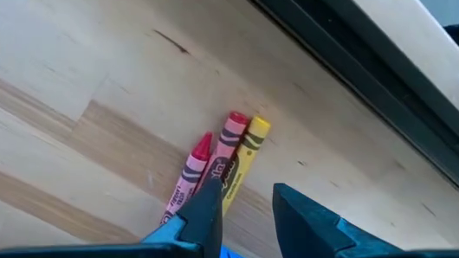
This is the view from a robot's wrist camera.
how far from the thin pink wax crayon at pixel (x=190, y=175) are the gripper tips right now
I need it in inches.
1.3in away.
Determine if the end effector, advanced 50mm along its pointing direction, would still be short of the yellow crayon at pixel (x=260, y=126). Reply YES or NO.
NO
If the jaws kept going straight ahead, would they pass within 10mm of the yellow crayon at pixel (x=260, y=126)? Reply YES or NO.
NO
